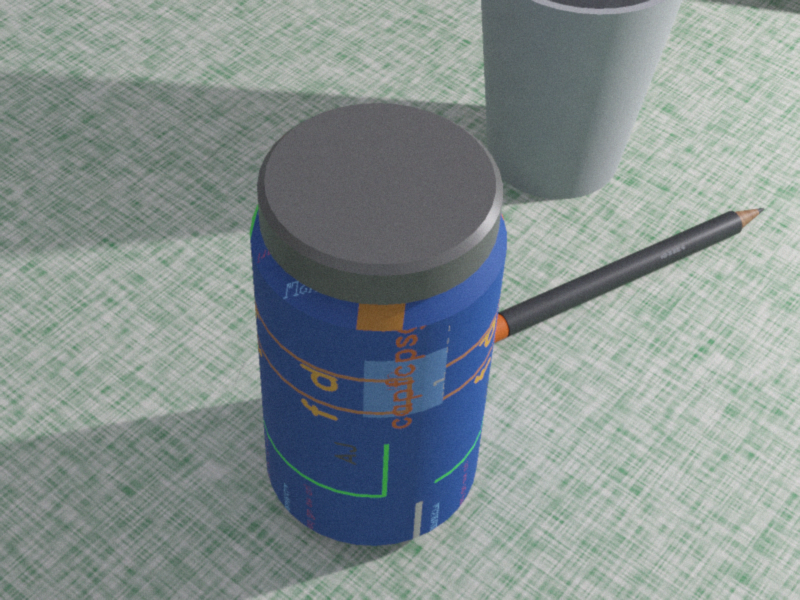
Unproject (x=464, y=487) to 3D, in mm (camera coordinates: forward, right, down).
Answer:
(423, 20, 60)

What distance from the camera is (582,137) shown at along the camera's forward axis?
50.2 cm

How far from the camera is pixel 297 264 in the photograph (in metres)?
0.335

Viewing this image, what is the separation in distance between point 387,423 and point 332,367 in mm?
27

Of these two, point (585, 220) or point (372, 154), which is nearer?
point (372, 154)

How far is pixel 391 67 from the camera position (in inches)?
22.95

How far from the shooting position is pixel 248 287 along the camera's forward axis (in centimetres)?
49.6

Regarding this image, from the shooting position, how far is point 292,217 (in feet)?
1.104

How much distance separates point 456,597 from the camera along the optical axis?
41.4cm

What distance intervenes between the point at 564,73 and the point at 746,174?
11.3cm

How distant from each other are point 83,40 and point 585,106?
0.235m

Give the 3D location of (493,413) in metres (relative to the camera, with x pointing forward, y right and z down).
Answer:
(0.461, 0.032, 0.039)

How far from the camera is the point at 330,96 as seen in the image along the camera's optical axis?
56.9 centimetres

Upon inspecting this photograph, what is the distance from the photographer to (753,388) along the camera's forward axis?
47.2cm

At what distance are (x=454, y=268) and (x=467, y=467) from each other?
10.1 centimetres

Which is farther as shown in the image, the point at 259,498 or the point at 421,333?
the point at 259,498

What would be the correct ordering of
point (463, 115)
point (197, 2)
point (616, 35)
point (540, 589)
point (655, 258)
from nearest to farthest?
point (540, 589)
point (616, 35)
point (655, 258)
point (463, 115)
point (197, 2)

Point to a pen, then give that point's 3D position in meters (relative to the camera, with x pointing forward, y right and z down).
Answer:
(621,272), at (0.495, 0.082, -0.010)
